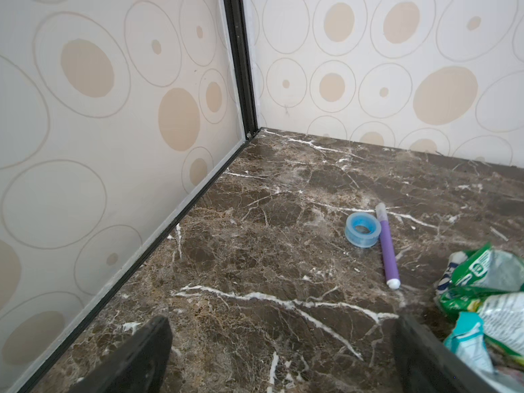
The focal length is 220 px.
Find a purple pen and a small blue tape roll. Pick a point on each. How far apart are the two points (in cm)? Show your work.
Purple pen: pixel (388, 251), depth ≈ 30.4 cm
Small blue tape roll: pixel (363, 230), depth ≈ 34.3 cm
Gap across the image ≈ 3.0 cm
Depth gap = 34.3 − 30.4 = 3.9 cm
Straight-line distance = √(gap across the image² + depth gap²) = √(3.0² + 3.9²) = 4.9 cm
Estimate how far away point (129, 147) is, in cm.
34.3
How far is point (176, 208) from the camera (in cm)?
46.0
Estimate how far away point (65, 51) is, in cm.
25.0
